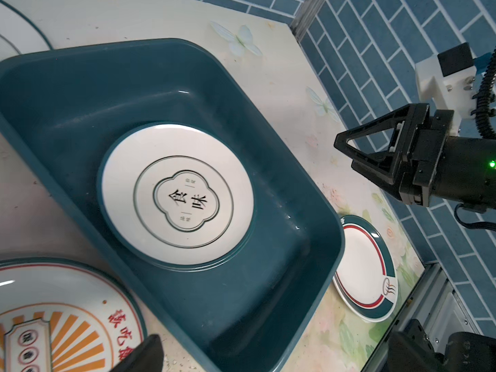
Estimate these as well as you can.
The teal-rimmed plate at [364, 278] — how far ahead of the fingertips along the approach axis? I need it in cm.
Around 27 cm.

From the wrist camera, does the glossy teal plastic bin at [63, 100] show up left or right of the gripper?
Left.

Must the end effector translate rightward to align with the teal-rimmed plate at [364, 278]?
Yes.

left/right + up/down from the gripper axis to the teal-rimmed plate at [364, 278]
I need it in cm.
Right 17 cm; down 21 cm.

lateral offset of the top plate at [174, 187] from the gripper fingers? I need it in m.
Left 0.12 m.

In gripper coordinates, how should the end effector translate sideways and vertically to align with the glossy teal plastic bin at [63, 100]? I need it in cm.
Left 22 cm; up 8 cm.

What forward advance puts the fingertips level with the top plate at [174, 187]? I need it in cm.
Around 21 cm.

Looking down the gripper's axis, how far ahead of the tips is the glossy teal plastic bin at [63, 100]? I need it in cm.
Around 21 cm.

